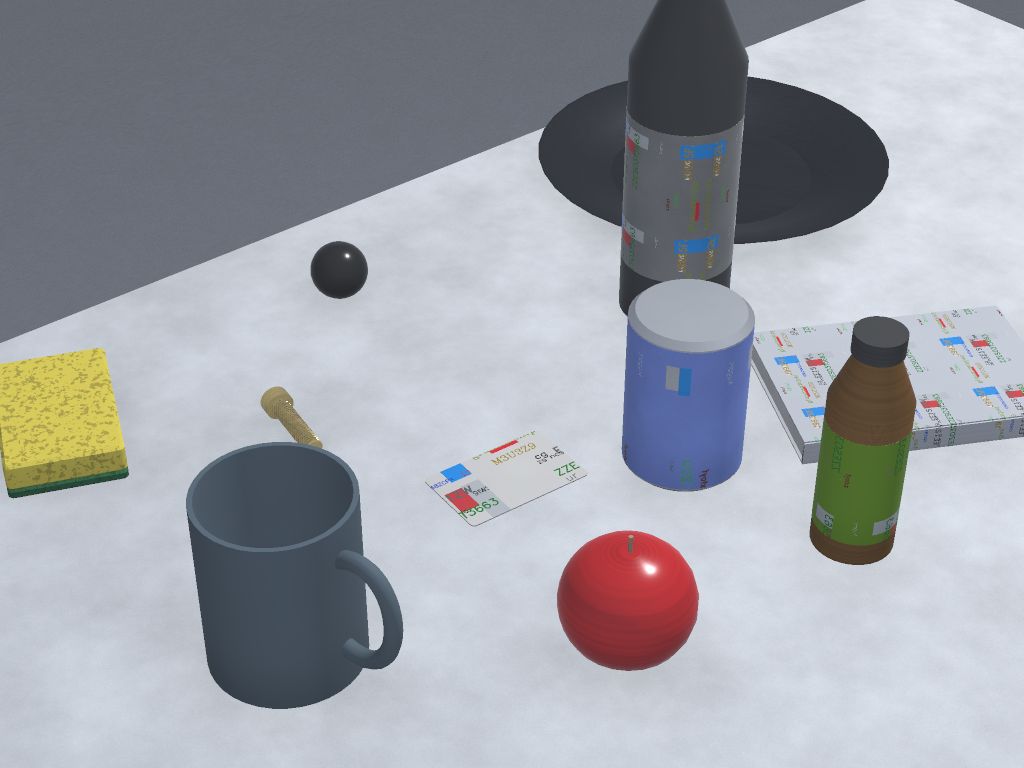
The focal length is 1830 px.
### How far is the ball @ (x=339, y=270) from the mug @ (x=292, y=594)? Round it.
38 cm

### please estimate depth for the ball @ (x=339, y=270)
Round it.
125 cm

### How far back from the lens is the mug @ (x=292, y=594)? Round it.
91 cm

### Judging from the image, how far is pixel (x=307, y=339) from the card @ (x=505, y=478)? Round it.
20 cm

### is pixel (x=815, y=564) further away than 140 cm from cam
No

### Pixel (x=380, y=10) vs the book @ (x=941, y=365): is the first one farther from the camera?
Yes

